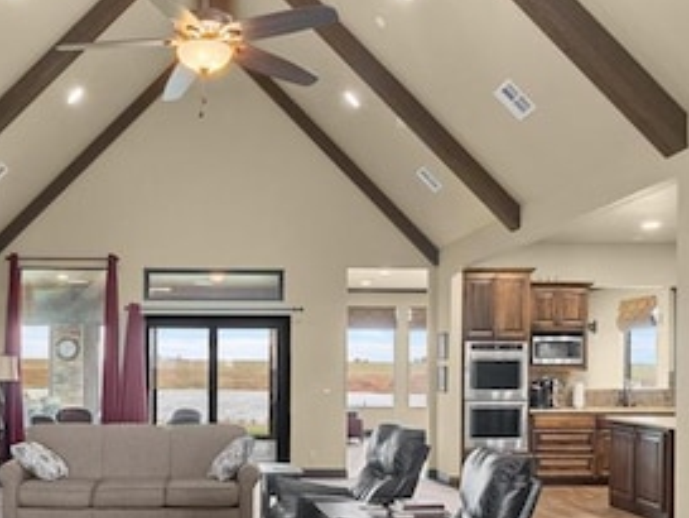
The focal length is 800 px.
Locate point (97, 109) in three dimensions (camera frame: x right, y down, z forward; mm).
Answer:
(-2560, -1527, 8058)

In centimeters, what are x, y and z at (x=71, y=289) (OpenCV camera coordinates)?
(-332, 37, 930)

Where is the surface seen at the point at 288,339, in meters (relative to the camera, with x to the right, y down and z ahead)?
(-0.69, 0.98, 9.49)

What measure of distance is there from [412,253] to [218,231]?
2361mm

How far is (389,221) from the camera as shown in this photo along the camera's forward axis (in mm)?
9820

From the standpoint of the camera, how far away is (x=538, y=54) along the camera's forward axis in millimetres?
5360

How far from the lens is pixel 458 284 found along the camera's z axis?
9252 millimetres

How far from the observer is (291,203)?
9.60 metres

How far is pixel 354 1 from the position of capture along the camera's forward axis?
20.5 ft

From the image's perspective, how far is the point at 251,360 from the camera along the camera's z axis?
953cm

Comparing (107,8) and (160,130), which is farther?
(160,130)

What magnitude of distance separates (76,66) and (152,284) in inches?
128

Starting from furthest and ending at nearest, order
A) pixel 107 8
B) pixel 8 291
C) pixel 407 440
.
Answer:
pixel 8 291 → pixel 107 8 → pixel 407 440

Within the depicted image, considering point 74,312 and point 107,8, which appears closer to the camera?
point 107,8

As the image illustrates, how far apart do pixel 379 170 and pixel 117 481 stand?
4.68 m

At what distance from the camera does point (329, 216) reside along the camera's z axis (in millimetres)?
9670

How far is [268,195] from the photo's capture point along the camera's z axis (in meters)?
9.55

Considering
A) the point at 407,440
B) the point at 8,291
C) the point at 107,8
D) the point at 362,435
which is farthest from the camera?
the point at 362,435

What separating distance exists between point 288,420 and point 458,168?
12.4 ft

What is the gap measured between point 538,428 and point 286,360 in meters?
2.96

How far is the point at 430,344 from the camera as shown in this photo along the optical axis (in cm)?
983

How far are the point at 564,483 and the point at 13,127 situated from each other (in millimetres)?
7092
